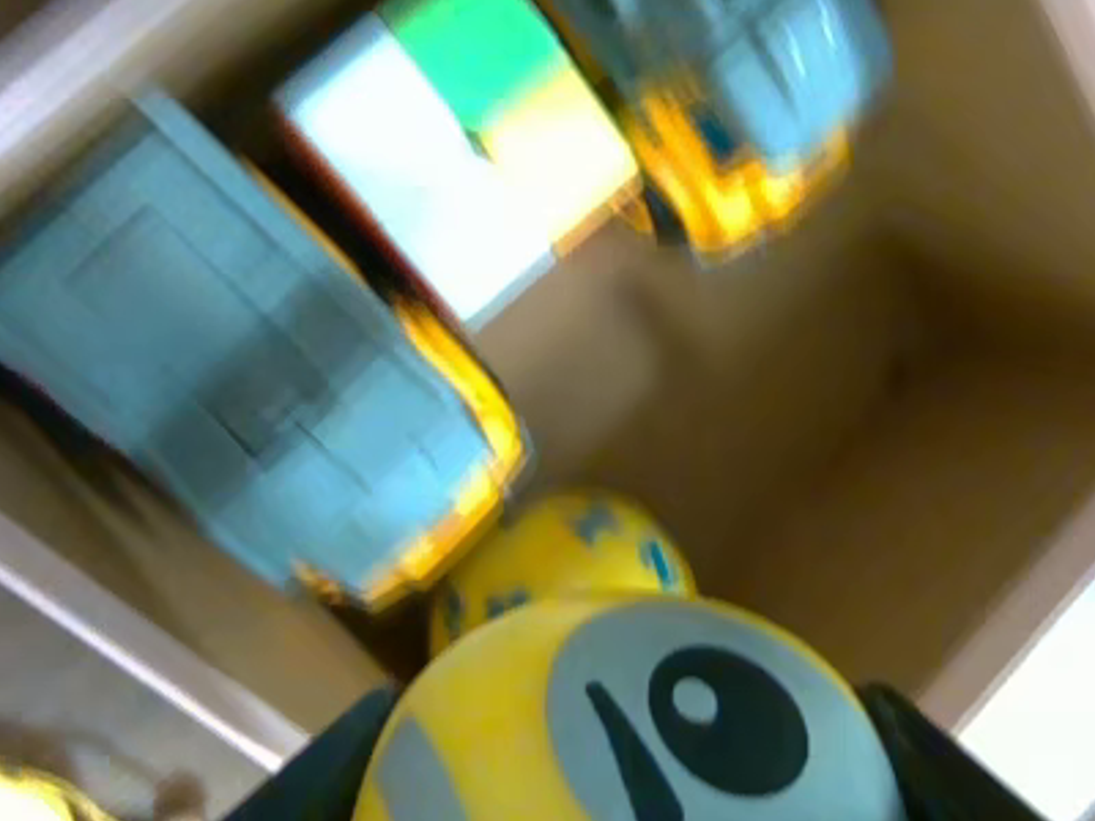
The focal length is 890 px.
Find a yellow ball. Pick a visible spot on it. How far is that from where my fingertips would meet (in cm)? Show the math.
Where the fingertips would meet: pixel (629, 732), depth ≈ 9.5 cm
Yellow ball: pixel (584, 543), depth ≈ 19.8 cm
Ahead = object depth - fingertip depth = 19.8 - 9.5 = 10.3 cm
Right of the fingertips ≈ -1.1 cm
Down from the fingertips ≈ -0.6 cm
Total distance = √(ahead² + right² + down²) = √(10.3² + (-1.1)² + (-0.6)²) = 10.4 cm
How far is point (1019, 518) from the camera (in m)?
0.210
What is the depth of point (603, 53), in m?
0.176
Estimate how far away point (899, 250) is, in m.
0.268
